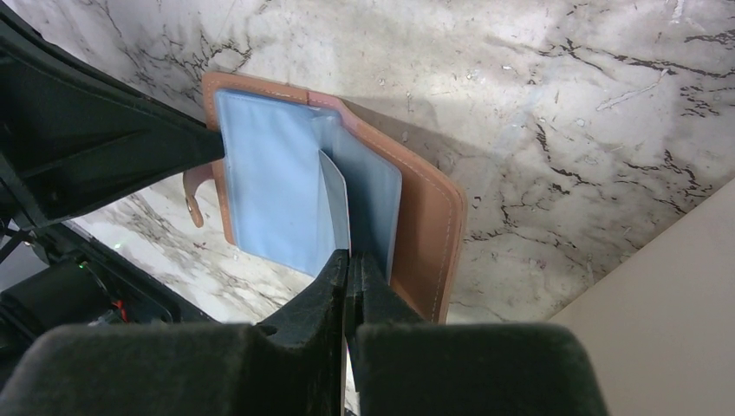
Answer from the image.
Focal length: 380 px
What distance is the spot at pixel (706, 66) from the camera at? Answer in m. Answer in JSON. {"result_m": 0.11}
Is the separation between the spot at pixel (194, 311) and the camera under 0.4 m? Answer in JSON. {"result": true}
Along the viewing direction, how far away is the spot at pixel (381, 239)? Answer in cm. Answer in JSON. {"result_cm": 15}
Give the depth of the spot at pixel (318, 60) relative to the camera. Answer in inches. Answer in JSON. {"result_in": 6}
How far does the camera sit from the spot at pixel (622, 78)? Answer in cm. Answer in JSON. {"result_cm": 12}
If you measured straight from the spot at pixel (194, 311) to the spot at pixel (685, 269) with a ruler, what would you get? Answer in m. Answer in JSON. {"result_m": 0.33}
